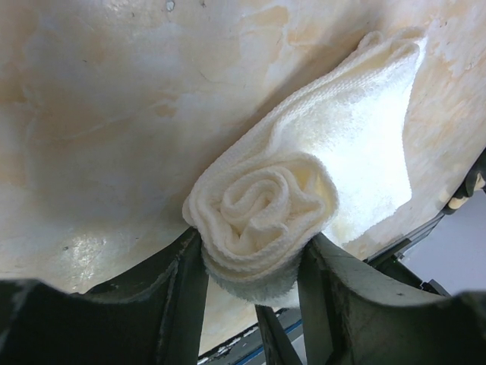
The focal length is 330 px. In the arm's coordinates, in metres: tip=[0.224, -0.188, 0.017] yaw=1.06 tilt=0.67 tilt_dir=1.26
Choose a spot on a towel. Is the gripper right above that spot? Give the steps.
Towel: pixel (308, 178)
Spot straight below the gripper: (232, 206)
Gap right in the image ≈ 0.018 m
Gap up in the image ≈ 0.029 m
Image right, in the arm's axes = (cos(yaw), sin(yaw)) = (cos(1.06), sin(1.06)) = (0.489, 0.872)
Image up, in the arm's axes = (-sin(yaw), cos(yaw)) = (-0.872, 0.489)
Move = gap right * image right + gap up * image up = 0.018 * (0.489, 0.872) + 0.029 * (-0.872, 0.489) = (-0.016, 0.030) m
Target = tip + move = (0.224, -0.188) + (-0.016, 0.030) = (0.208, -0.158) m
Distance to move = sqrt((-0.016)^2 + 0.030^2) = 0.034 m
Lined up (within 0.02 m)? 0.034 >= 0.02, so no
